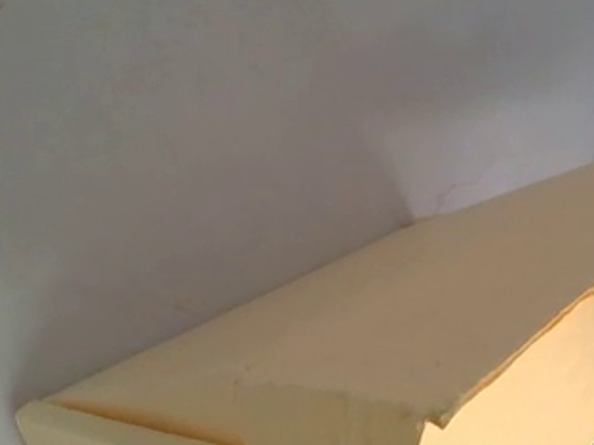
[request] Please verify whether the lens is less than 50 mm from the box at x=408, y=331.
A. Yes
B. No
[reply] B
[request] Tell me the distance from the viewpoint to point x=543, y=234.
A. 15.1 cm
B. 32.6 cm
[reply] A
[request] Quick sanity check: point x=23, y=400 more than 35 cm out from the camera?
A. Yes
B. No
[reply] B
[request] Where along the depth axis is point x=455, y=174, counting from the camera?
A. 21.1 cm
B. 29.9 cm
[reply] B
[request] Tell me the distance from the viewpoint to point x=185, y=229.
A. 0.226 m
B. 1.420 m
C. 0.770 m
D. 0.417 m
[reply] A
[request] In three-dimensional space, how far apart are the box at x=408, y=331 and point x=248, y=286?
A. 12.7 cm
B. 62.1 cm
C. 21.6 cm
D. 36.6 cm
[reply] A
